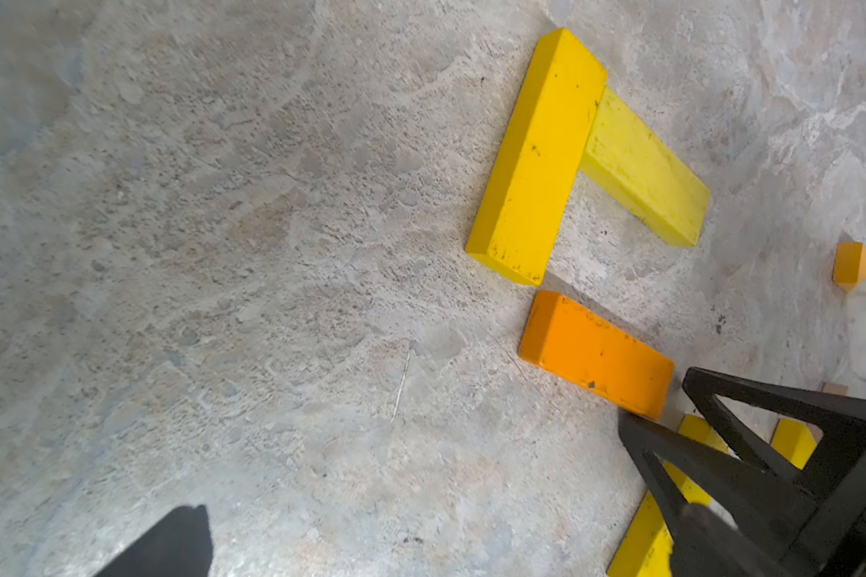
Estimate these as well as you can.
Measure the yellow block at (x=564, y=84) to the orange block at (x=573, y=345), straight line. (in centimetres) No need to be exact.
9 cm
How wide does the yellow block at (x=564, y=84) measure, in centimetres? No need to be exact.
3 cm
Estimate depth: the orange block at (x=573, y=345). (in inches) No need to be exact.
7 in
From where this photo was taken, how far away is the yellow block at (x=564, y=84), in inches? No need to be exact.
7 in
